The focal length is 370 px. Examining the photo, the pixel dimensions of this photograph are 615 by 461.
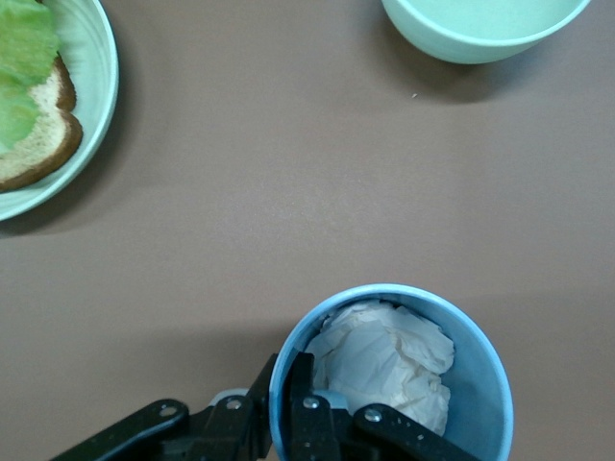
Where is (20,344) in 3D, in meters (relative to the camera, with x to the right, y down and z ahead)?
(-0.193, 0.073, 0.246)

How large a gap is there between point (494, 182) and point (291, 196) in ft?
0.454

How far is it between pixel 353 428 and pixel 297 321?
0.452 feet

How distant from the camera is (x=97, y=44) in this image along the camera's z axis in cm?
25.8

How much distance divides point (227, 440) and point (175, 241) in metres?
0.180

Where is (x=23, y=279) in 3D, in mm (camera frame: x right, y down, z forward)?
(-195, 31, 250)

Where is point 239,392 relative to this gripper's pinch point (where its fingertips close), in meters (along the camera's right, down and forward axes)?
(-0.018, 0.000, -0.018)

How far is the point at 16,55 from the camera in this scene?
24.0 cm

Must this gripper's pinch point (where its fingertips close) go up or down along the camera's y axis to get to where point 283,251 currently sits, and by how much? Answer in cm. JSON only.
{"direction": "up", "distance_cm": 5.1}

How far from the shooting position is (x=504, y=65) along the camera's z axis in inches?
10.22

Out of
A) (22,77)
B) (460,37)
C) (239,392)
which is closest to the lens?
(239,392)

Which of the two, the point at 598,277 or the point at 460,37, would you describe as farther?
the point at 598,277

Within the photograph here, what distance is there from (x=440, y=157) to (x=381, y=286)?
140mm

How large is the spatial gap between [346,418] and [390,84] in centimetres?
22.1

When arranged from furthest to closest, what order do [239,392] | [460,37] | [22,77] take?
[22,77], [460,37], [239,392]

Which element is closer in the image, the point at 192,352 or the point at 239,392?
the point at 239,392

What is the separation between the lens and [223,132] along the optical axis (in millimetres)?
258

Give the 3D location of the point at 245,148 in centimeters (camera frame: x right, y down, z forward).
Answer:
(-4.5, -6.0, 25.7)

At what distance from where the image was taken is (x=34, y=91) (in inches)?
9.63

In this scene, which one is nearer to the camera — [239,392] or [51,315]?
[239,392]

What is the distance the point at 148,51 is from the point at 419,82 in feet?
0.636

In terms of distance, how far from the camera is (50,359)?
0.805 ft

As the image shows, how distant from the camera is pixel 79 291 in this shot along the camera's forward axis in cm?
24.9

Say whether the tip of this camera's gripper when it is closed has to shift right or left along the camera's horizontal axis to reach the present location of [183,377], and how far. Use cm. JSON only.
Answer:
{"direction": "left", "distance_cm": 7.3}

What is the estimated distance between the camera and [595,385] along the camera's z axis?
0.785 feet

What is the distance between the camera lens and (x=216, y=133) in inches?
10.17

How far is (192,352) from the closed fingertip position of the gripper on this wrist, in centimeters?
10.6
